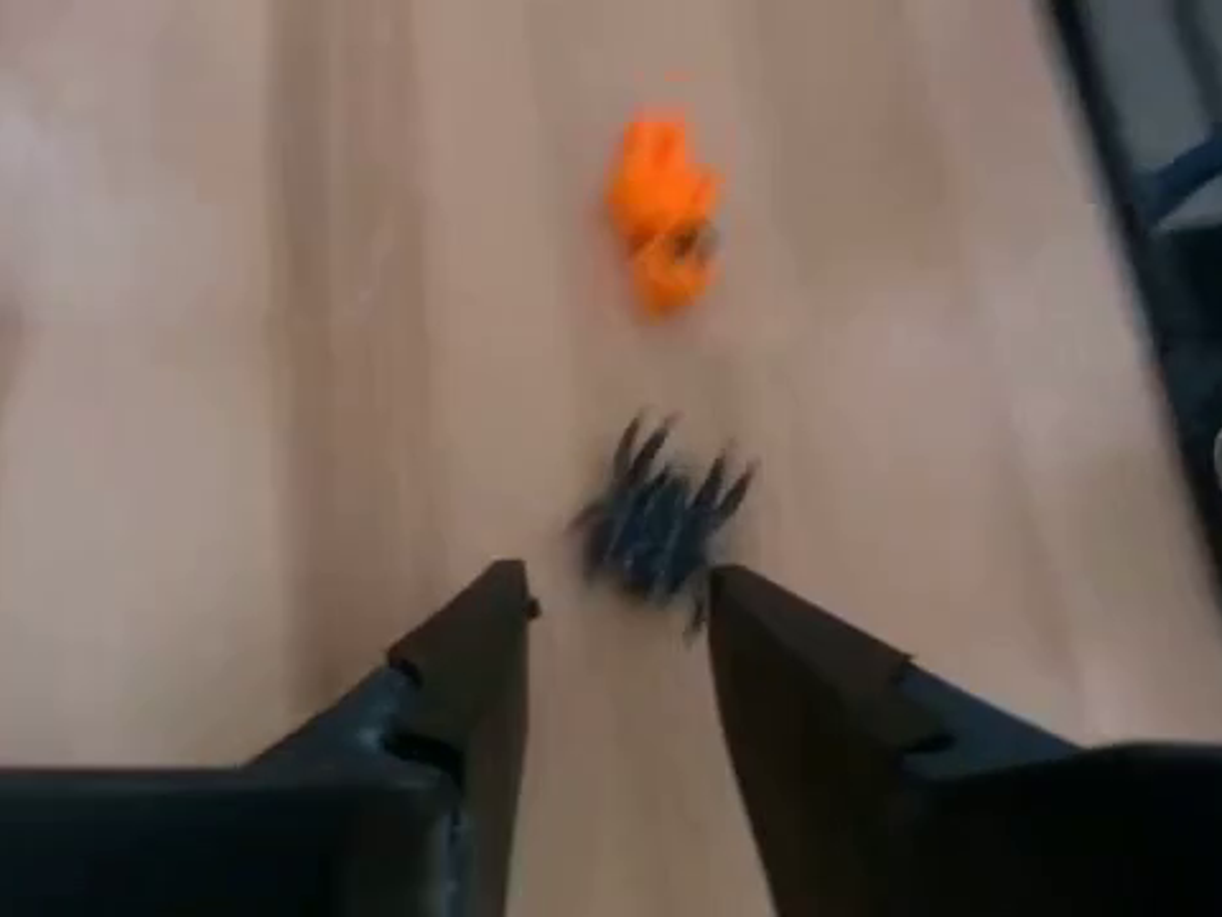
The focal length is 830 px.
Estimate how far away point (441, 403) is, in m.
0.121
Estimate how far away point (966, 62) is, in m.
0.177
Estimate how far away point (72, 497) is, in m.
0.104
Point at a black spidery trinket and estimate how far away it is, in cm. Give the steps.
Position in the image: (655, 520)
Edges: (626, 595), (688, 467)
Span in the image = √((688 − 626)² + (595 − 467)²) = 142 px
True span ≈ 2.2 cm
Distance = focal length × true span / span in the image = 830 × 2.2 / 142 = 12.9 cm
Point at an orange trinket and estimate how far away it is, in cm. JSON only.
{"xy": [663, 199], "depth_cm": 13.2}
